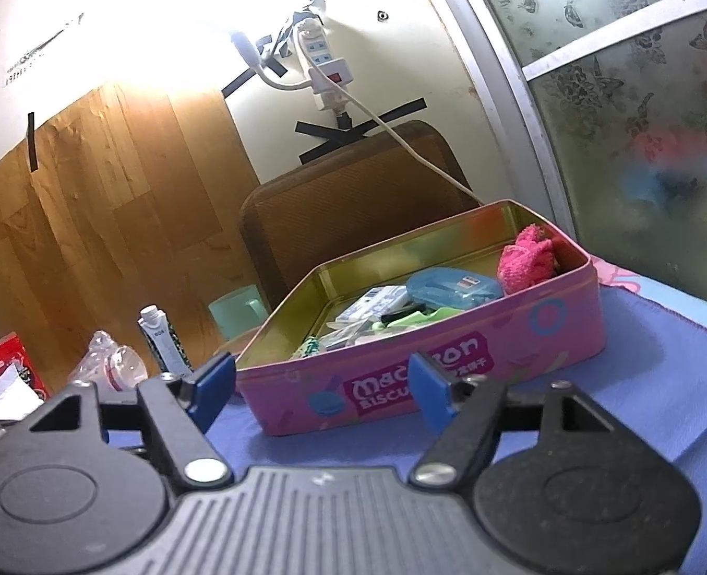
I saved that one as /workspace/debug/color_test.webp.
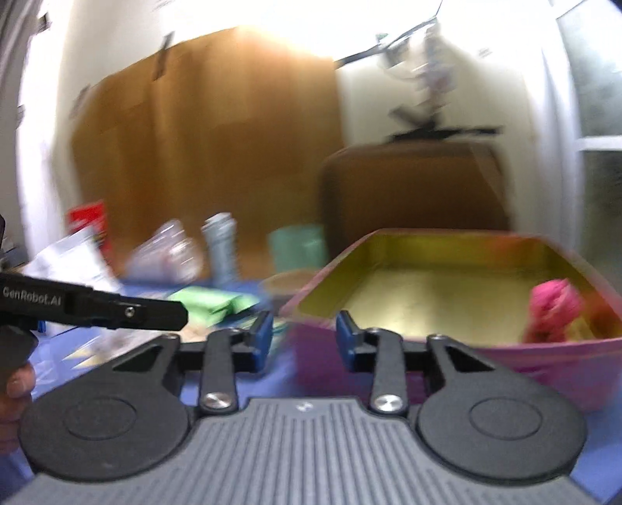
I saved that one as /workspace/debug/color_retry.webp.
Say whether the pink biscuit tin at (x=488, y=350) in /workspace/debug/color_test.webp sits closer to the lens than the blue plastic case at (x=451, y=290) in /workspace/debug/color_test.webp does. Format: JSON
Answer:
{"value": true}
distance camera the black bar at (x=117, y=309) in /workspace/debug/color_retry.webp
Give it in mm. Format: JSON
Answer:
{"value_mm": 130}
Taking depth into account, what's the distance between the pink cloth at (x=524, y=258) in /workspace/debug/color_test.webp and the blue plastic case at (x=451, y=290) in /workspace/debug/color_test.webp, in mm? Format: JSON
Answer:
{"value_mm": 83}
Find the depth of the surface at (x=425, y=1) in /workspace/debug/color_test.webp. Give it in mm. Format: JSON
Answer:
{"value_mm": 550}
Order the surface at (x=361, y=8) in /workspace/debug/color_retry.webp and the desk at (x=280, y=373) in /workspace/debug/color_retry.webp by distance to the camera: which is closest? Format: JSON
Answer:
{"value": "desk at (x=280, y=373) in /workspace/debug/color_retry.webp"}
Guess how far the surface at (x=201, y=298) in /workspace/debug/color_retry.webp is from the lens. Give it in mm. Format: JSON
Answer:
{"value_mm": 339}
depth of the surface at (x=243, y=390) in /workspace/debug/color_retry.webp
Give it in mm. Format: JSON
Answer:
{"value_mm": 227}
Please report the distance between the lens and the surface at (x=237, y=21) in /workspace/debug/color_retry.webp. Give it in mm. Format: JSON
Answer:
{"value_mm": 464}
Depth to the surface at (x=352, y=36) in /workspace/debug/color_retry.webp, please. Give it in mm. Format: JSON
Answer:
{"value_mm": 441}
